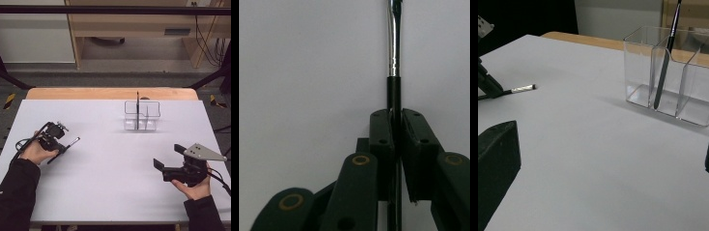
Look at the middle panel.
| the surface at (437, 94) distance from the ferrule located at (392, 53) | 33 mm |
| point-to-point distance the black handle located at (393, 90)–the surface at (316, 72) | 43 mm |
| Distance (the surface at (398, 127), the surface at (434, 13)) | 67 mm |
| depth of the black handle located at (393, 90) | 104 mm |
